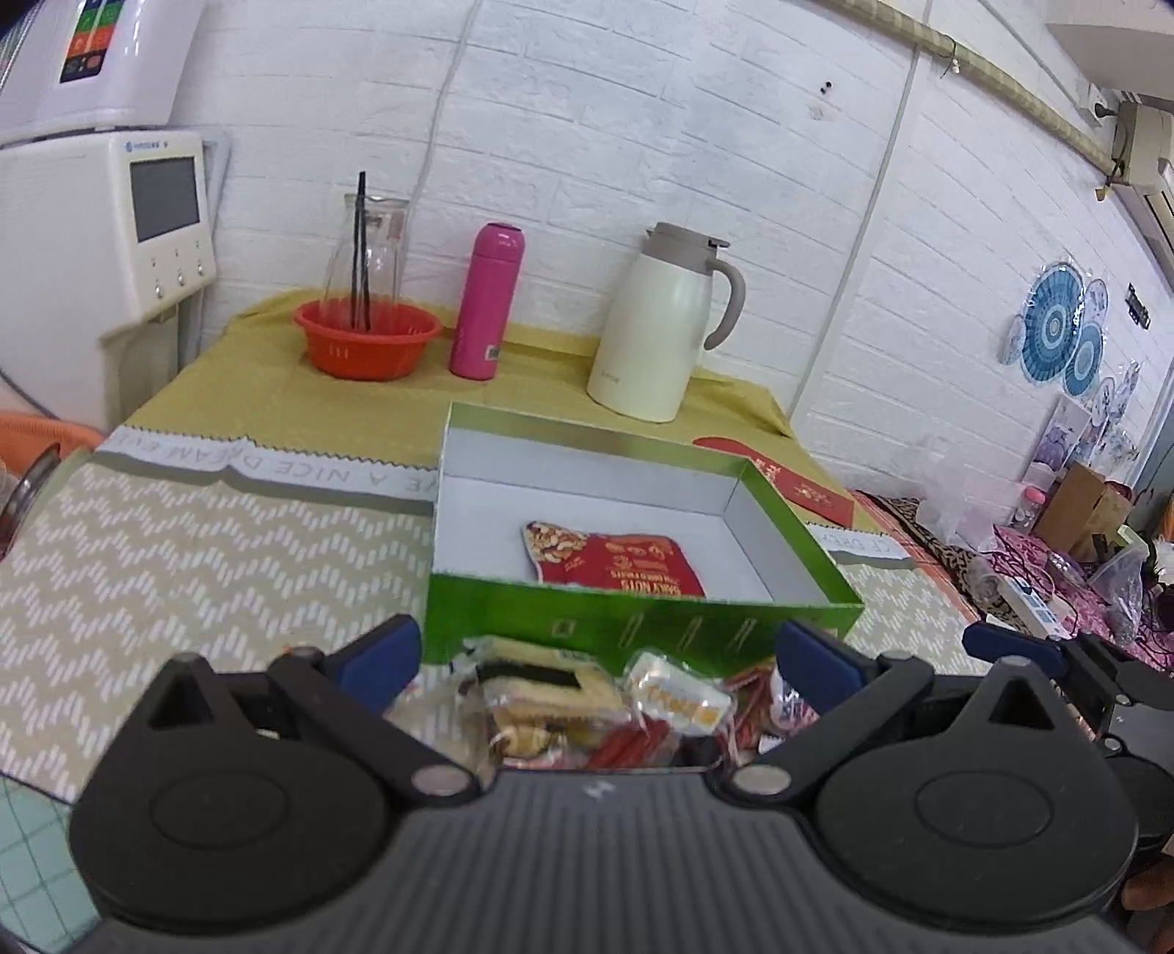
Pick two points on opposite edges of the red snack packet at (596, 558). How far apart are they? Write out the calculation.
Real size ~ 12.7 cm
Endpoints: (528, 551), (692, 569)
Size in the image = sqrt((692 - 528)**2 + (569 - 551)**2) = 165 px
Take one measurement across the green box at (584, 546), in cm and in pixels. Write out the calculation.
Real size ~ 29.7 cm
Endpoints: (435, 532), (838, 570)
Size in the image = sqrt((838 - 435)**2 + (570 - 532)**2) = 405 px
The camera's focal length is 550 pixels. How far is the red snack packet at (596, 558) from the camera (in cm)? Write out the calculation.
Depth = focal length * real size / size in the image = 550 * 12.7 / 165 = 42.3 cm
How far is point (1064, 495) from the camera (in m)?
1.162
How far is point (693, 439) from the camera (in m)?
0.718
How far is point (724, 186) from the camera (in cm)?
69.7
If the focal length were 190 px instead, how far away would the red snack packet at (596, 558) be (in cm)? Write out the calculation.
Depth = focal length * real size / size in the image = 190 * 12.7 / 165 = 14.6 cm
